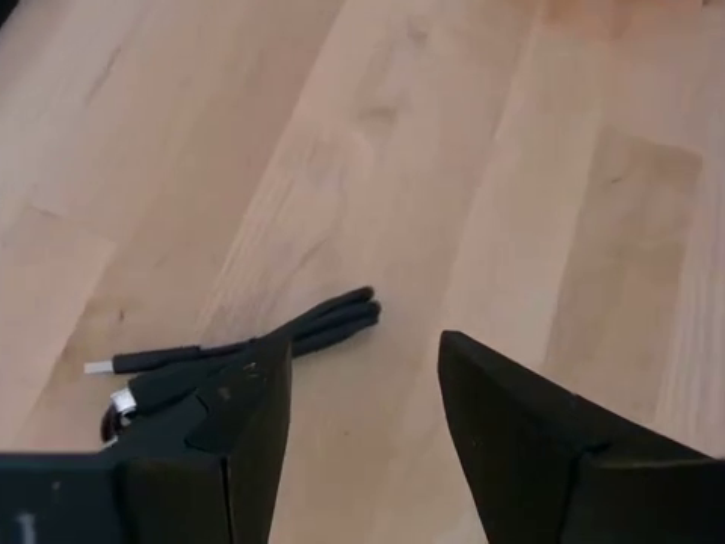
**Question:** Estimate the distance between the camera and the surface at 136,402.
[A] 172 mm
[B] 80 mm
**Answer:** [A]

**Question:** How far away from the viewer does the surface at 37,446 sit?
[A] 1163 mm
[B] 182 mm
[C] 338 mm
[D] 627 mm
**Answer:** [B]

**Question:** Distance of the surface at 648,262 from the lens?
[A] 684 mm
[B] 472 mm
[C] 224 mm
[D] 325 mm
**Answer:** [C]

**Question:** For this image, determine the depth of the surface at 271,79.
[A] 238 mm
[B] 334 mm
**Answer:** [A]

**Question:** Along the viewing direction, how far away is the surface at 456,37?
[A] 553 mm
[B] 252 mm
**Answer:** [B]

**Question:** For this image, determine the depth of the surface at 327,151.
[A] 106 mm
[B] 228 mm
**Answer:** [B]

